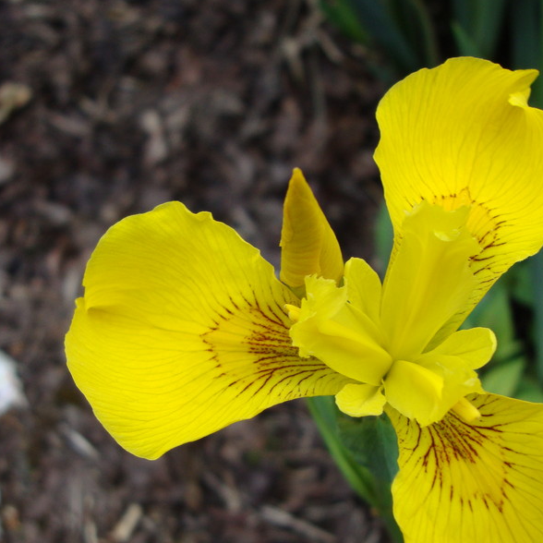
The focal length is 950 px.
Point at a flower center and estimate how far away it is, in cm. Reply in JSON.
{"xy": [400, 323], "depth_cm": 16.8}
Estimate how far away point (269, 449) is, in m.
0.282
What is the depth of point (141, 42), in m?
0.319
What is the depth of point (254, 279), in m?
0.169
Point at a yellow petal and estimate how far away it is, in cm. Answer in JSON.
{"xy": [182, 332], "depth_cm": 16.9}
